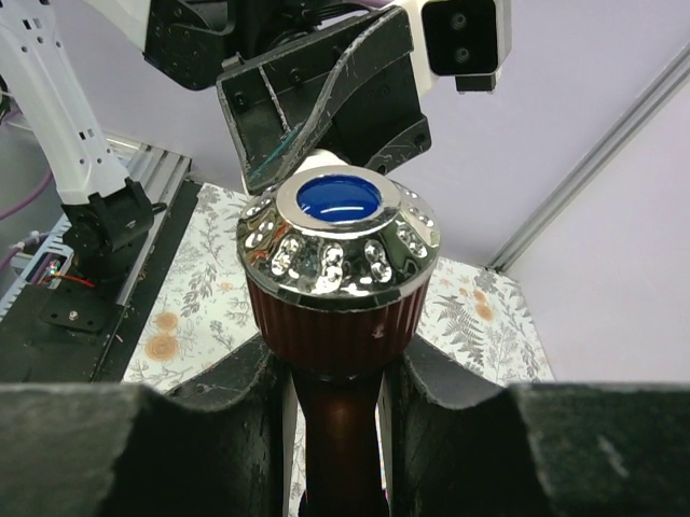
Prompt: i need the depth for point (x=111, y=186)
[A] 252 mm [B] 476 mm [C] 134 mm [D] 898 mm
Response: [B]

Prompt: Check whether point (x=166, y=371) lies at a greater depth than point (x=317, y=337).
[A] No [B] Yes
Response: [B]

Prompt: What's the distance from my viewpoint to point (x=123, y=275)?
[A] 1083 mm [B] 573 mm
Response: [B]

